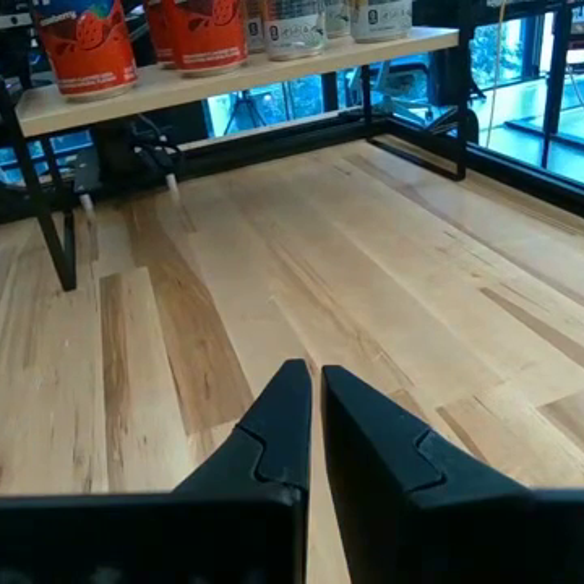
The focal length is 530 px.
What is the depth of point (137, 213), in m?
0.606
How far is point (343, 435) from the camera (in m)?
0.085
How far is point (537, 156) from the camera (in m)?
2.920
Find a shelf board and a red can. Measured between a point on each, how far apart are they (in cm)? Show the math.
Shelf board: at (51, 114), depth ≈ 39.9 cm
Red can: at (206, 23), depth ≈ 42.5 cm
Gap in the image plane ≈ 14.2 cm
Depth gap = 42.5 − 39.9 = 2.6 cm
Total distance = √(gap in the image plane² + depth gap²) = √(14.2² + 2.6²) = 14.4 cm
